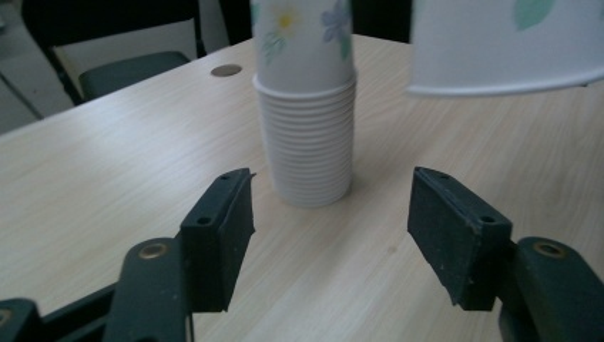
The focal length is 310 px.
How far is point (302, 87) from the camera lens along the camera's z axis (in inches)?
7.48

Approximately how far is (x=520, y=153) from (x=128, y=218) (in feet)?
1.188

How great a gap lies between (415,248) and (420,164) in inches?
3.84

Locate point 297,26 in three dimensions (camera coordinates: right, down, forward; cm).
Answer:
(-0.3, -8.1, 17.2)

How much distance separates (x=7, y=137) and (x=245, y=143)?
11.95 inches

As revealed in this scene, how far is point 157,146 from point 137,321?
32.2 centimetres

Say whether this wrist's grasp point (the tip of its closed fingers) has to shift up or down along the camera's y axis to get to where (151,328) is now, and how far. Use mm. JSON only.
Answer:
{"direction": "down", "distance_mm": 18}

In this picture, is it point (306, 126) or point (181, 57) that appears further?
point (181, 57)

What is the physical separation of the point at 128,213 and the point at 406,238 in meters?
0.231

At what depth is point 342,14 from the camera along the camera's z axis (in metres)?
0.176

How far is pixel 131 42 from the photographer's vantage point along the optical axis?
127.0 centimetres

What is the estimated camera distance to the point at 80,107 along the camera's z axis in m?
0.426

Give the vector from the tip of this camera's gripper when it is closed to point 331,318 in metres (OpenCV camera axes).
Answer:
(0.008, 0.082, 0.074)

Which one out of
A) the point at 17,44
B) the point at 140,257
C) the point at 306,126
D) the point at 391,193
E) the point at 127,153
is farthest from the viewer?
the point at 17,44

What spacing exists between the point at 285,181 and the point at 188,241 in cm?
17.5

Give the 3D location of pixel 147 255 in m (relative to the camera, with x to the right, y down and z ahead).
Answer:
(-0.034, 0.019, 0.068)

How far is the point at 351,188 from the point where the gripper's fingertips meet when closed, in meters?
0.161

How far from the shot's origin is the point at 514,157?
0.289 meters

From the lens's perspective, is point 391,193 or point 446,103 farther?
point 446,103

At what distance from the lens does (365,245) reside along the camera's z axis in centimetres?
22.6

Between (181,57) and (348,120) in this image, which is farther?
(181,57)

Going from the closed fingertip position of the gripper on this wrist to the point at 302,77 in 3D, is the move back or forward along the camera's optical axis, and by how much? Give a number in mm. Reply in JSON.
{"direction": "forward", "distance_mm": 73}

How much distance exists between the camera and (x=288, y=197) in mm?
256

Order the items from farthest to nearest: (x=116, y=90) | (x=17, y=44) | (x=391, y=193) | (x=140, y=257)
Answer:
(x=17, y=44) > (x=116, y=90) > (x=391, y=193) > (x=140, y=257)

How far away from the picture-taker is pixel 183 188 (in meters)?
0.285

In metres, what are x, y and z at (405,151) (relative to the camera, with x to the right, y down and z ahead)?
(0.102, -0.019, 0.306)

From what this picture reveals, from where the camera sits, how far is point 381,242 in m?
0.226
